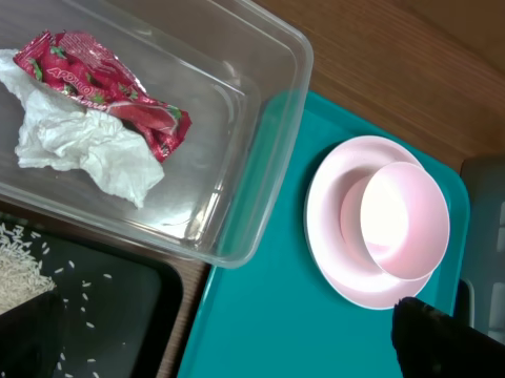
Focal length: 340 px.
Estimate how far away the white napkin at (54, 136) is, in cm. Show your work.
Actual size ≈ 5.7 cm
Endpoints: (34, 167), (77, 103)
Size in pixels = √((77 - 34)² + (167 - 103)²) = 77 px
Distance from the camera = focal length · actual size / size in pixels = 340 · 5.7 / 77 = 25.2 cm
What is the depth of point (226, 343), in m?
0.317
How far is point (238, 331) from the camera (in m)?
0.322
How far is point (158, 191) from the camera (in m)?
0.310
